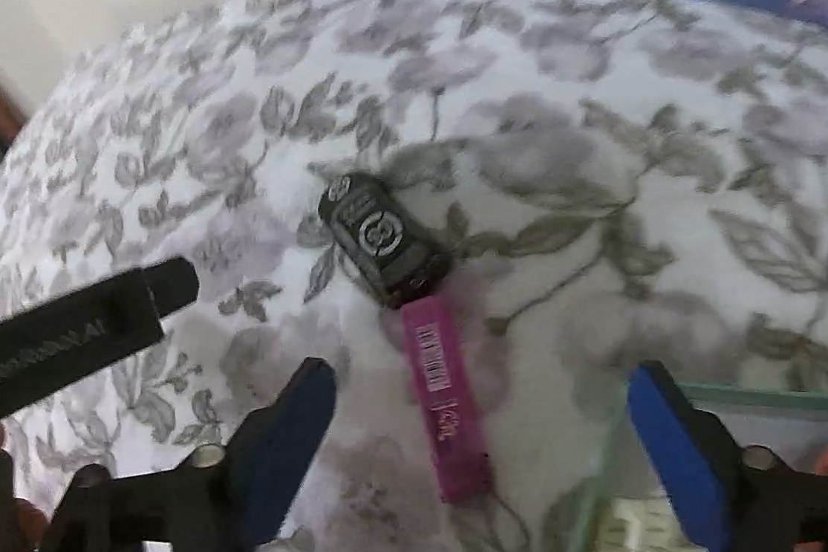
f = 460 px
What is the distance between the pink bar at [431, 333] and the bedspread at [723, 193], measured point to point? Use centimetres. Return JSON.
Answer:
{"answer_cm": 14.6}
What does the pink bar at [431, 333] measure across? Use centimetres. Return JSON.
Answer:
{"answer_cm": 1.9}
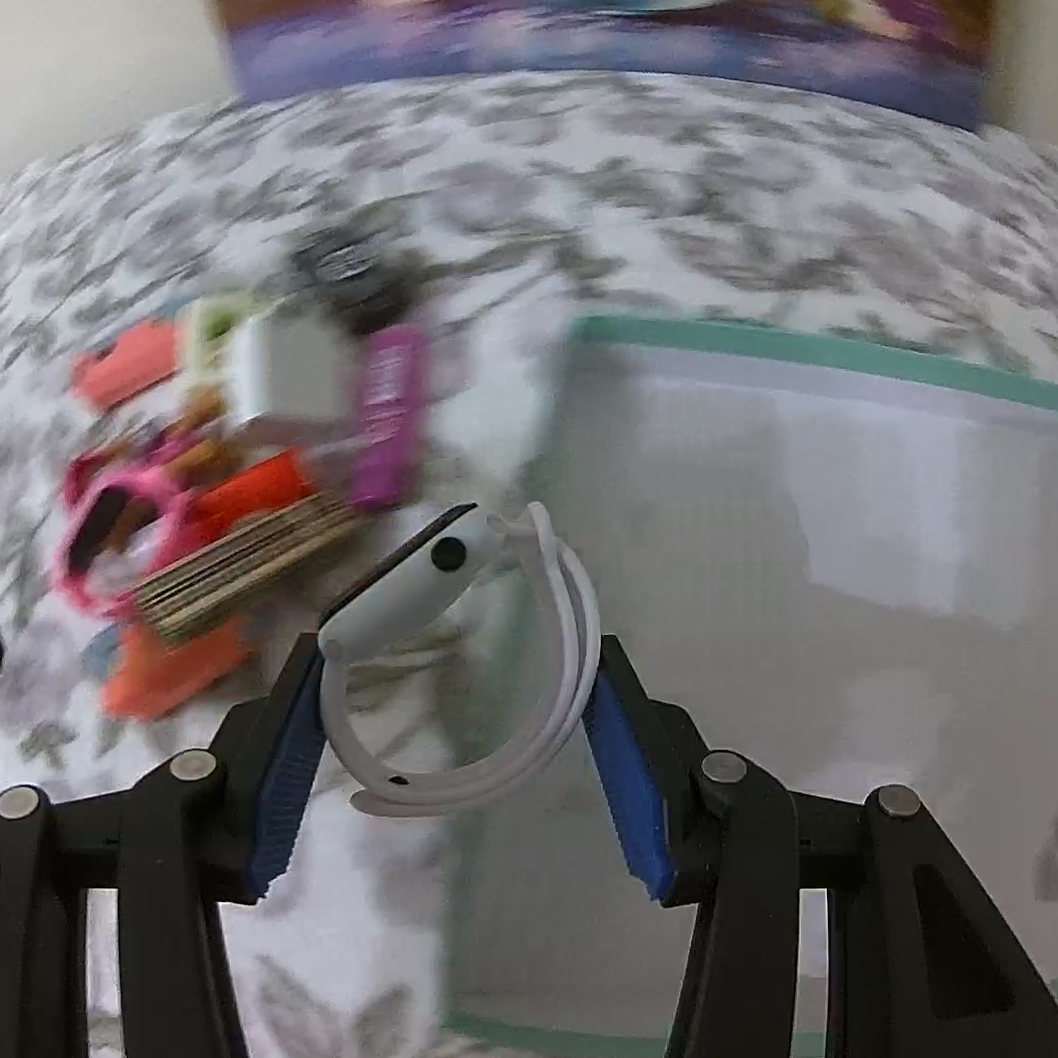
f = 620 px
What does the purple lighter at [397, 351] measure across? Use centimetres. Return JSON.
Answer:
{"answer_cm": 2.4}
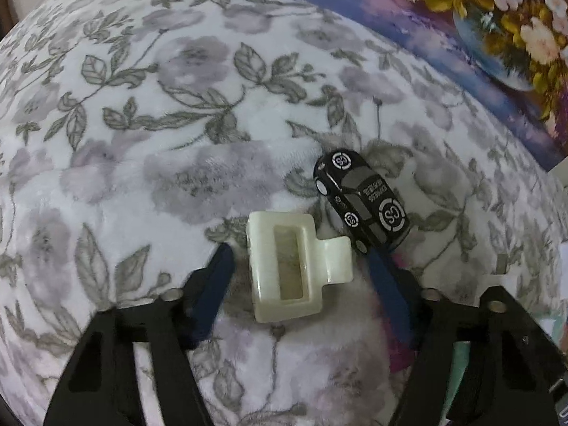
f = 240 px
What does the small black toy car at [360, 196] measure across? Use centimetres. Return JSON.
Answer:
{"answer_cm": 3.4}
